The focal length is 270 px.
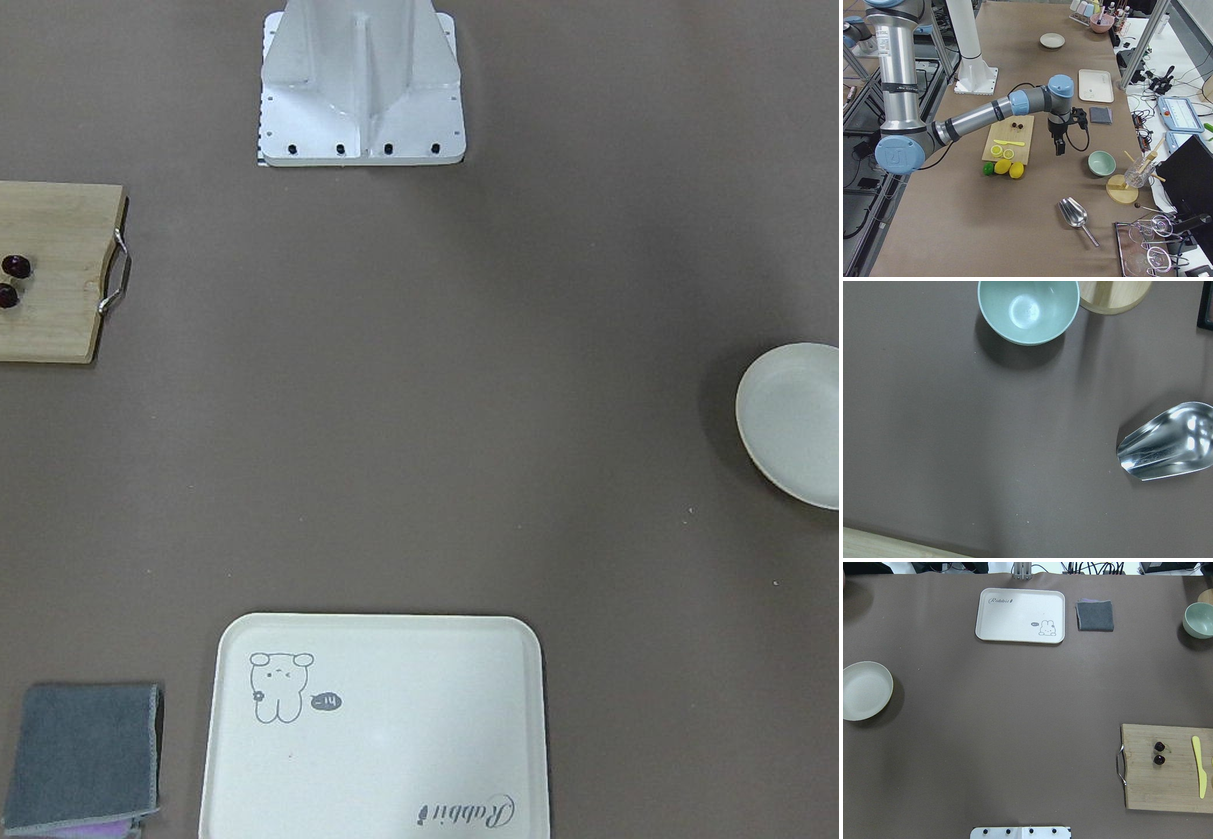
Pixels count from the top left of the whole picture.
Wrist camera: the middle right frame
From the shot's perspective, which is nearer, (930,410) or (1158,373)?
(930,410)

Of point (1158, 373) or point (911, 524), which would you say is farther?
point (1158, 373)

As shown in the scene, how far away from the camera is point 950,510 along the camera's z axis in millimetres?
387

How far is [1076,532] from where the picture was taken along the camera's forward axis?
398 mm

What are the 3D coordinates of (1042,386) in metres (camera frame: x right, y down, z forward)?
(0.020, -0.049, 0.403)

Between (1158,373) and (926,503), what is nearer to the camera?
(926,503)

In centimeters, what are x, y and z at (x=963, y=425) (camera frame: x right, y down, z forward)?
(-9.5, 1.0, 39.3)

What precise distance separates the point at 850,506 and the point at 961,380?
0.785 ft

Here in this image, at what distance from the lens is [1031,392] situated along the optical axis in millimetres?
402

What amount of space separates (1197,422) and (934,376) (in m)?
0.391

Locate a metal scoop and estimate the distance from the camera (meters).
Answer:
(1167, 448), 0.393 meters

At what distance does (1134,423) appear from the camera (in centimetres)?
41.1

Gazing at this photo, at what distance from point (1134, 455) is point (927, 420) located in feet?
1.013

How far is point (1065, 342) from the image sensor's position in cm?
40.8

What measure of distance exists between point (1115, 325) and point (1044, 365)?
129mm

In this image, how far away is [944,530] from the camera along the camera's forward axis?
15.16 inches

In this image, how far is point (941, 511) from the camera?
386 mm

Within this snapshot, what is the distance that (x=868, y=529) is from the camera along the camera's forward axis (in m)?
0.378
